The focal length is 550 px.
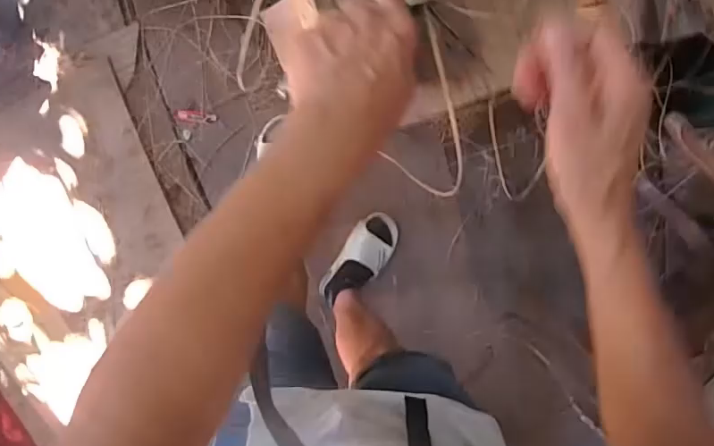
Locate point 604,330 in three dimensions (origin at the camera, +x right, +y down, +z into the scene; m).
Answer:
(0.161, 0.072, 0.330)

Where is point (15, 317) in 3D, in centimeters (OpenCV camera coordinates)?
(-92.9, 24.5, 125.9)

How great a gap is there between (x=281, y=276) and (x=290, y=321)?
0.467 m

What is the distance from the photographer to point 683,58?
1289mm

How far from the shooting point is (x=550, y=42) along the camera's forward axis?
28.4 cm

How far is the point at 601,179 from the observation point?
0.280m

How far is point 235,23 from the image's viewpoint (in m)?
1.098

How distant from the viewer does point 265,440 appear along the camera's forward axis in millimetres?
538

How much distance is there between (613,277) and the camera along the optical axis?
11.84 inches

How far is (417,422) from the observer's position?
0.545 metres

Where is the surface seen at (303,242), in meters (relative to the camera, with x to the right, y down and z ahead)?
(-0.028, 0.010, 0.291)

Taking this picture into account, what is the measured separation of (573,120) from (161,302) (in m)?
0.231

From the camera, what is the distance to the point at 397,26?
33.3 cm

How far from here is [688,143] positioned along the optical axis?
888 mm
